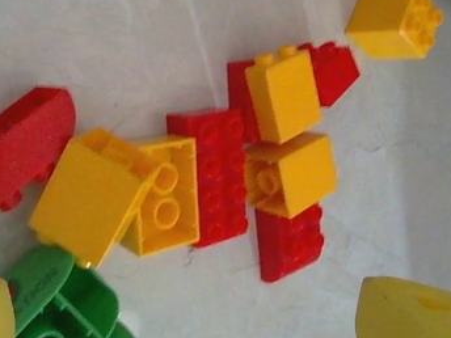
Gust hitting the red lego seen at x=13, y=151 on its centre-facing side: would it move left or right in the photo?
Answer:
left
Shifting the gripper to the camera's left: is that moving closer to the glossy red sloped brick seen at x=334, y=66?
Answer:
no
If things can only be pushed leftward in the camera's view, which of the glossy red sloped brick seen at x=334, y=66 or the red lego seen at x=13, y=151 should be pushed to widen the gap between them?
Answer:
the red lego
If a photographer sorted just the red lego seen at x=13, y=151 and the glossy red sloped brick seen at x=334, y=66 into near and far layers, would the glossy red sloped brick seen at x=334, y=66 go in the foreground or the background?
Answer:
the background
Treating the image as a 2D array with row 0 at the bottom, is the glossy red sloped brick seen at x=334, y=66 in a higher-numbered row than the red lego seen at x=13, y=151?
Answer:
yes
